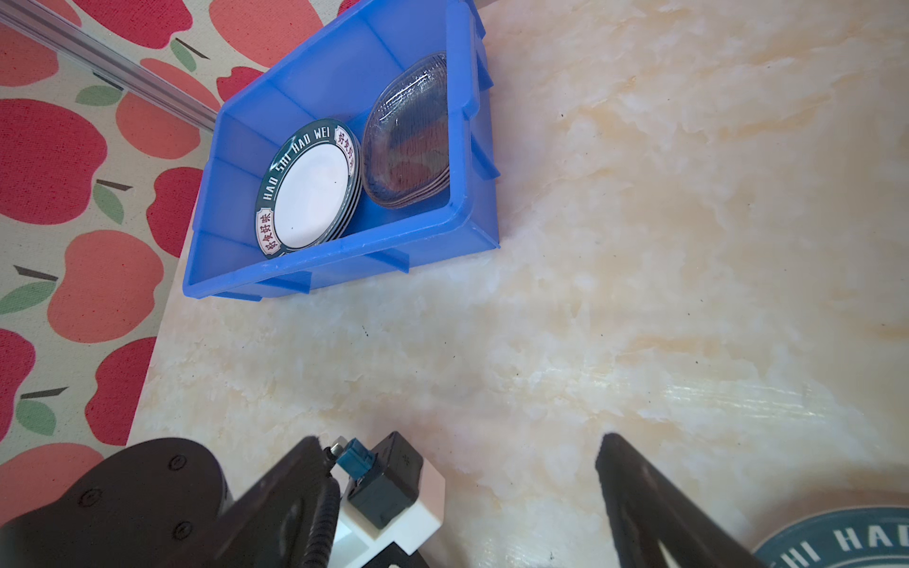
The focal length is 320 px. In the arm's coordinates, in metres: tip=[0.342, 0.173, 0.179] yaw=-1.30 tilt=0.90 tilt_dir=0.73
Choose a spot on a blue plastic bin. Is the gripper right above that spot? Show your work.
Blue plastic bin: at (329, 79)
Spot straight below the gripper: (565, 409)
Offset right in the image ≈ -0.221 m
Offset up in the image ≈ 0.337 m
Image right, in the arm's axes = (cos(yaw), sin(yaw)) = (cos(-1.30), sin(-1.30)) = (0.267, -0.964)
Image up, in the arm's axes = (-sin(yaw), cos(yaw)) = (0.964, 0.267)
Move = offset right × image right + offset up × image up = -0.221 × (0.267, -0.964) + 0.337 × (0.964, 0.267) = (0.266, 0.303) m
Target = tip + move = (0.342, 0.173) + (0.266, 0.303) = (0.608, 0.476) m
Length of the move = √(0.266² + 0.303²) = 0.403 m
Lined up (within 0.02 m)? 0.403 ≥ 0.02, so no
